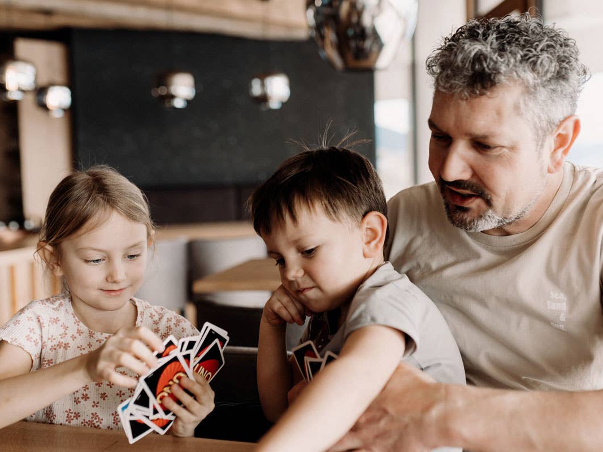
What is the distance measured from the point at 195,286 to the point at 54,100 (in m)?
3.30

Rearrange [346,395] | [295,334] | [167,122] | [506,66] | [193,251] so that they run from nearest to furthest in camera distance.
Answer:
[346,395]
[506,66]
[295,334]
[193,251]
[167,122]

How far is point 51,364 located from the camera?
4.85ft

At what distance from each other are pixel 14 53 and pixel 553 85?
6.97m

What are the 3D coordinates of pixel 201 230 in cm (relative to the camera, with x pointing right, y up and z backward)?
(-101, -4, -601)

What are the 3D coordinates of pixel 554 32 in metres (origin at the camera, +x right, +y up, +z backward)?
(0.59, 0.45, -1.37)

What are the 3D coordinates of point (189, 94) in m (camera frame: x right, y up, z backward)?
(-0.94, 1.10, -4.95)

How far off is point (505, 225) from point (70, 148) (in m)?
7.07

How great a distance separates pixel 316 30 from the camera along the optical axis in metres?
2.13

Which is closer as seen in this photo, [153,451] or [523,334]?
[153,451]

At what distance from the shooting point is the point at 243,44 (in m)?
8.00

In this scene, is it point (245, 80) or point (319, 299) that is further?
point (245, 80)

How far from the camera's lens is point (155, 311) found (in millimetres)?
1612

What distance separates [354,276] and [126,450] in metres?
0.57

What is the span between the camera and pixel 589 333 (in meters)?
1.36

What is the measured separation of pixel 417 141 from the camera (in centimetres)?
800

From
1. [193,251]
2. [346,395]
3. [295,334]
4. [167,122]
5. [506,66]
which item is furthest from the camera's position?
[167,122]

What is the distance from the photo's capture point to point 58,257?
4.84 ft

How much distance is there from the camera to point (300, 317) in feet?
4.50

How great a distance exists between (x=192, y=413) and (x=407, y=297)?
1.61 ft

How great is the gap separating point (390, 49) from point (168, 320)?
127 cm

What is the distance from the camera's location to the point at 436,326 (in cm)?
129
